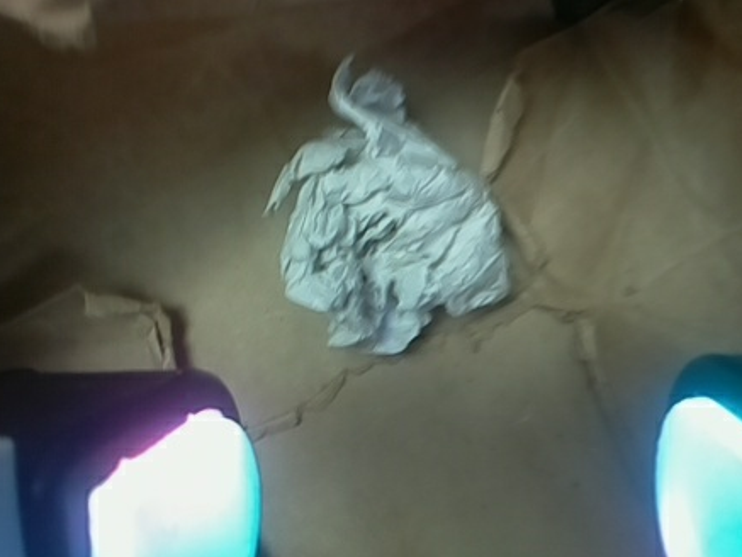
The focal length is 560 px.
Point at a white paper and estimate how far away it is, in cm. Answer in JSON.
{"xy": [389, 230], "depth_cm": 13.4}
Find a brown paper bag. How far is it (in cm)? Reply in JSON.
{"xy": [737, 170], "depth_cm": 15.2}
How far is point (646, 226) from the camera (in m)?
0.158
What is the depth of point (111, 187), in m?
0.154
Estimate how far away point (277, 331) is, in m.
0.154
